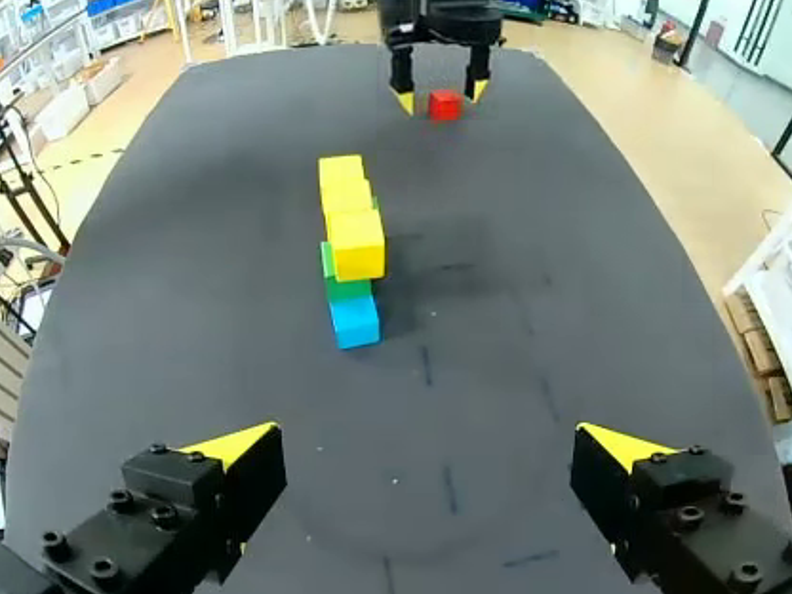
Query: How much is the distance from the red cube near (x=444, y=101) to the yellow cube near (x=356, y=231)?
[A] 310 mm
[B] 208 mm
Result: A
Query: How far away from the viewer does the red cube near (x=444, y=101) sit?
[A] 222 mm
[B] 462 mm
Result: B
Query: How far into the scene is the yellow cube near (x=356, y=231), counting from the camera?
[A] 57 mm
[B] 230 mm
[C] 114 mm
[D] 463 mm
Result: B
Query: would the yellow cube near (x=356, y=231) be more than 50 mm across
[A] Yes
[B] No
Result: B
